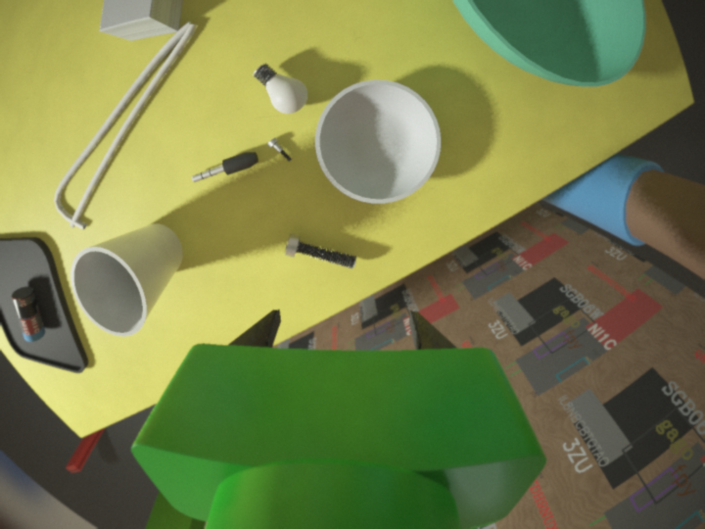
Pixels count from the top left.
Of the bulb at (282, 89) and the surface at (250, 168), the one with the larger depth is the surface at (250, 168).
Of the cup at (117, 286) and the cube at (140, 18), the one with the larger depth is the cup.
Of the plug at (229, 166) and the surface at (86, 413), the one with the larger depth is the surface at (86, 413).
Of the bowl at (378, 141) and the surface at (239, 308), the one with the larger depth is the surface at (239, 308).
The bulb at (282, 89) and the bowl at (378, 141) sit about 8.0 cm from each other.
From the viewpoint of this photo, the bolt at (318, 252) is 26.1 cm away.
Comparing the surface at (546, 32) and the surface at (135, 16), the more distant object is the surface at (546, 32).
The surface at (515, 14) appears at a camera distance of 19.3 cm.
